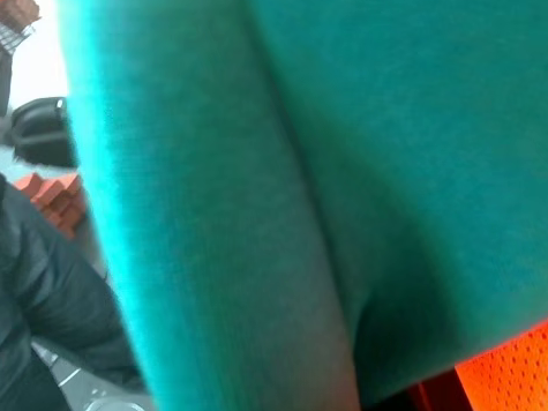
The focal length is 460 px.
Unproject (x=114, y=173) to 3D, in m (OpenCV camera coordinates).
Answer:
(-0.018, -0.004, 0.050)

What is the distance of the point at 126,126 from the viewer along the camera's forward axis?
0.049 m

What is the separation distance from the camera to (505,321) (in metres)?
0.068

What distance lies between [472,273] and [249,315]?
34mm

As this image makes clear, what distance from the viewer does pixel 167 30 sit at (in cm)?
4.9

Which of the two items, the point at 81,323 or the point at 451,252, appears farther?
the point at 81,323

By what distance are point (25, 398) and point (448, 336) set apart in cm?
77.3

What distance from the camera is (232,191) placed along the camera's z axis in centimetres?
5.2

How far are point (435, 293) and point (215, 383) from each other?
0.112 feet

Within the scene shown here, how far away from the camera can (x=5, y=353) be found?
639 millimetres

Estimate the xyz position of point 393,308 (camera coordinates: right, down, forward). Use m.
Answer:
(0.018, 0.015, 0.067)

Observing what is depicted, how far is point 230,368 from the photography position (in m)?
0.052

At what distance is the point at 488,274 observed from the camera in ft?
0.214

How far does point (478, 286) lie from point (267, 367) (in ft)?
0.110

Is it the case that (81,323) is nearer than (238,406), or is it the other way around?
(238,406)

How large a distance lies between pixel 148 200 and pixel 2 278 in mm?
723

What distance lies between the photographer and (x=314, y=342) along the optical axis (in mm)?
57

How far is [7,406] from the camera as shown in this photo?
64.4 cm

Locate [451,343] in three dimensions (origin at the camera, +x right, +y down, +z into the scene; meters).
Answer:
(0.027, 0.021, 0.069)
